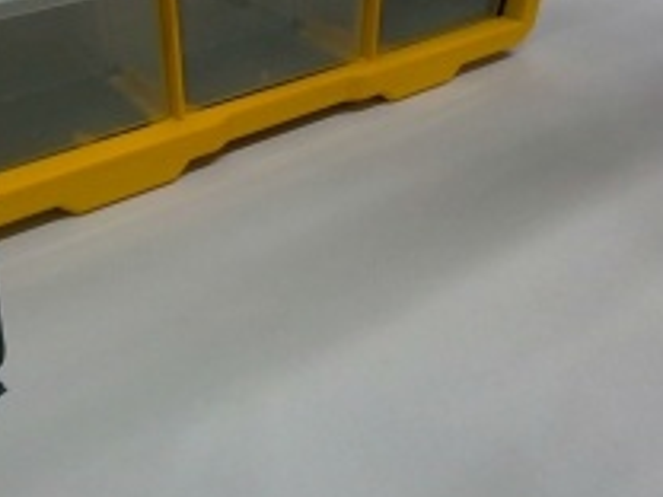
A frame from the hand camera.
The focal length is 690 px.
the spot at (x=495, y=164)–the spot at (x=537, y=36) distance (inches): 7
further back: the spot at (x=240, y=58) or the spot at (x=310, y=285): spot at (x=240, y=58)
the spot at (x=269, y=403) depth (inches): 9
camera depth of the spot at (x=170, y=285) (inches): 11
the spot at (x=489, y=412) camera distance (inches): 9
